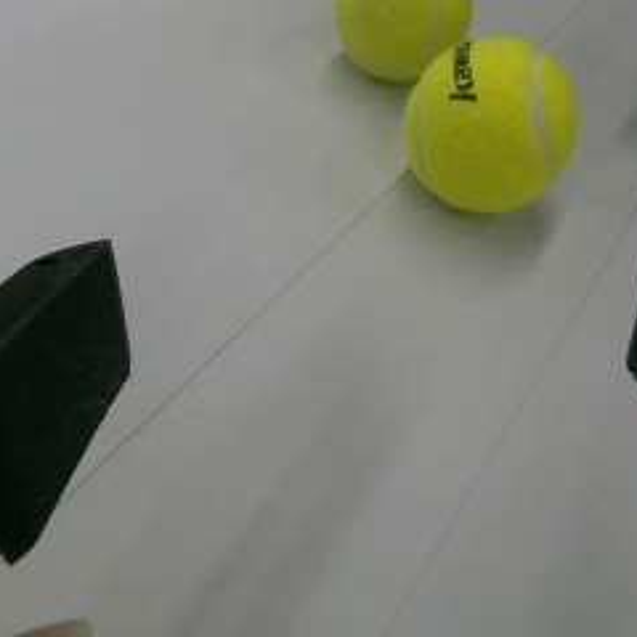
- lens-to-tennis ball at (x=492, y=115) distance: 19.8 cm
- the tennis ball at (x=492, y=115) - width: 6.3 cm
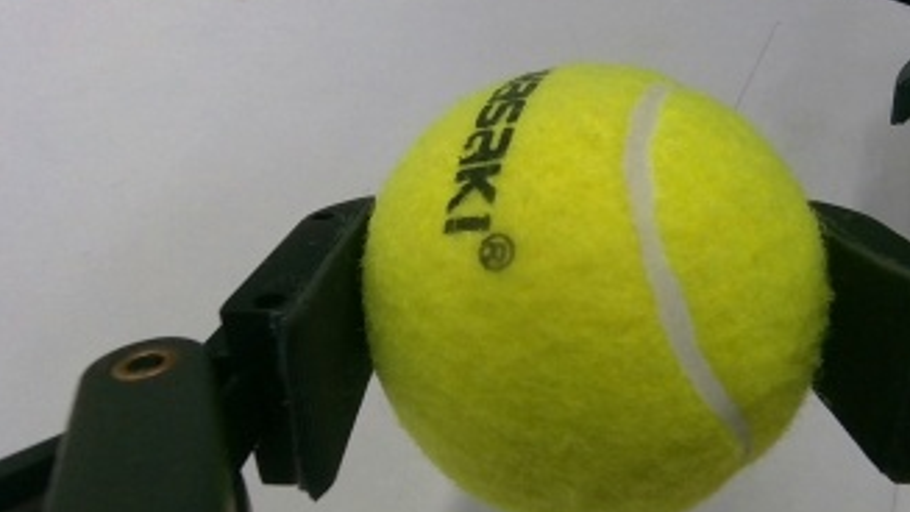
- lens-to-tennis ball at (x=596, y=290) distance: 7.1 cm
